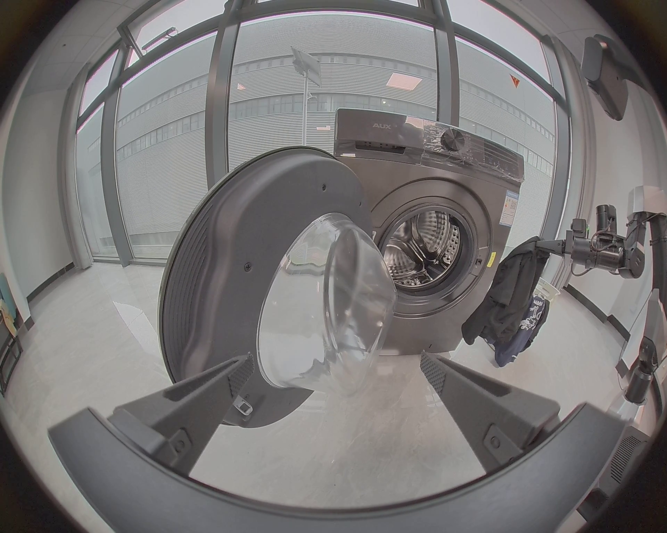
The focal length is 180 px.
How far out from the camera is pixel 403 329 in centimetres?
62.0

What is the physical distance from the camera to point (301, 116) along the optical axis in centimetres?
92.5

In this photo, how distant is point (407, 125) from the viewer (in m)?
0.34

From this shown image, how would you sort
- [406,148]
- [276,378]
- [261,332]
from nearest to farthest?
1. [261,332]
2. [276,378]
3. [406,148]

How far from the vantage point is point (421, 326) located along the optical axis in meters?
0.61

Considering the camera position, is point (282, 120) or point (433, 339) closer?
point (433, 339)

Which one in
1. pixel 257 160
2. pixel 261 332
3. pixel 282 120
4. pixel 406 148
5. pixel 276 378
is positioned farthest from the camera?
pixel 282 120

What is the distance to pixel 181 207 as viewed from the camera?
44.24 inches

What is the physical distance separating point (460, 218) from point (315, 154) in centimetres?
45.5

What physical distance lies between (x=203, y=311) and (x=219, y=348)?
0.115 ft

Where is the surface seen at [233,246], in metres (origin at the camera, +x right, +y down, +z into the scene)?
(-0.074, -0.015, 0.123)

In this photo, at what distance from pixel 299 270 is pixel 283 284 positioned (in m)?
0.02

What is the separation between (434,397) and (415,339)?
0.24 metres

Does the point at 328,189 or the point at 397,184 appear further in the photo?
the point at 397,184

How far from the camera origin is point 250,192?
128mm

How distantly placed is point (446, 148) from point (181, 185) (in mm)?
1610

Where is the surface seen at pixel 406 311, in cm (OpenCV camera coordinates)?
(25.1, 15.8, 58.9)

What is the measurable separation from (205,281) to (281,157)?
0.442 feet

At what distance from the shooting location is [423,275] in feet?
2.70

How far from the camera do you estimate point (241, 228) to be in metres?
0.12

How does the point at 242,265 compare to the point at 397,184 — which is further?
the point at 397,184

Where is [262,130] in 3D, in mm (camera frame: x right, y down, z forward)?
(-473, -901, 978)

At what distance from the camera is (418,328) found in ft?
2.02
